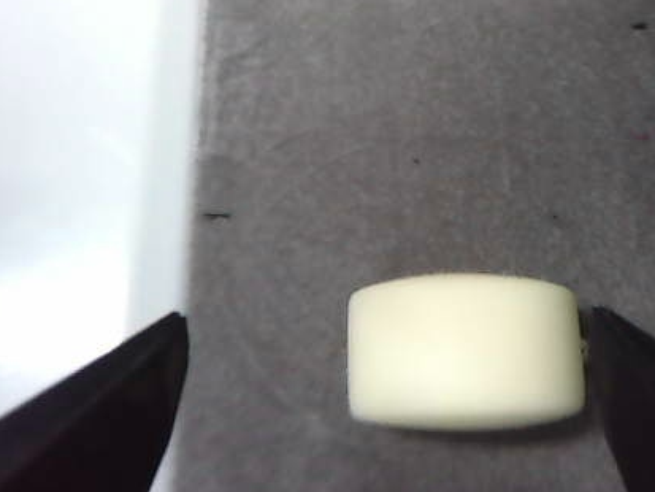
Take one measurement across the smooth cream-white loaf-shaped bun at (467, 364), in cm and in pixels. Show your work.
Actual span ~ 3.8 cm
Endpoints: (467, 273), (467, 432)
Span in pixels = 432 - 273 = 159 px
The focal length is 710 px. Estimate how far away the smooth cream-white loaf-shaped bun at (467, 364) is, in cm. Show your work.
Distance from the camera = focal length * actual span / span in pixels = 710 * 3.8 / 159 = 17.0 cm
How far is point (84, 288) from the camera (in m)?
0.217
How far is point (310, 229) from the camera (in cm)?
22.2
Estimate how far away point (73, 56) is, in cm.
24.4
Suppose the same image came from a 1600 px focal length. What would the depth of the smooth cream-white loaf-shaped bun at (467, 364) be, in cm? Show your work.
Distance from the camera = focal length * actual span / span in pixels = 1600 * 3.8 / 159 = 38.2 cm
